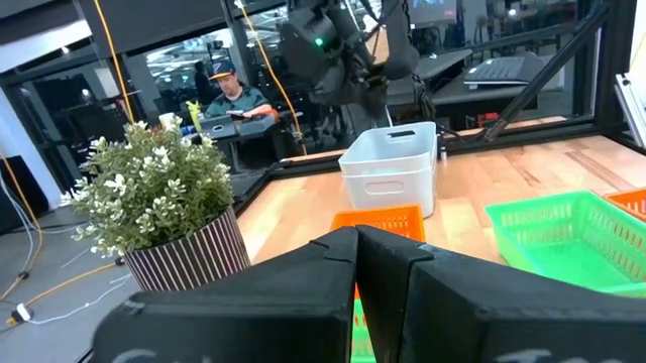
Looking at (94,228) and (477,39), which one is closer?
(94,228)

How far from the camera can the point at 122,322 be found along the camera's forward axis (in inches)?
1.40

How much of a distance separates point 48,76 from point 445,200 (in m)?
4.187

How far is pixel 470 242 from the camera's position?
1.415 ft

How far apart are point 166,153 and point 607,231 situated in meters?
0.469

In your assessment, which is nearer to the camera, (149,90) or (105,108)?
(105,108)

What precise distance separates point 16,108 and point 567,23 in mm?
5377

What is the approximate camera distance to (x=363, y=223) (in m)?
0.449

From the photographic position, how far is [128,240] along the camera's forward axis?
0.326m

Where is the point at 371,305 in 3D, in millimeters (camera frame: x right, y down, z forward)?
(11, 29, 80)

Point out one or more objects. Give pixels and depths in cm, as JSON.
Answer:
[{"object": "plant", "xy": [162, 206], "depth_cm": 32.3}]

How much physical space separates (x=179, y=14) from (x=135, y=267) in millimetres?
3241

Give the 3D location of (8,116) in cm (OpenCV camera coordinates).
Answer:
(-333.9, -72.1, 340.6)

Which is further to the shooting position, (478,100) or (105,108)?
(105,108)

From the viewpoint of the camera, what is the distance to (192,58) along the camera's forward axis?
3065 mm

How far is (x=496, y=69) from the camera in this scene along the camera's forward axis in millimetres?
1019

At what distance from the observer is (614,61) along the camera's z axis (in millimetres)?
577

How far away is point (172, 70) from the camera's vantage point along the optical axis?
311.2 cm
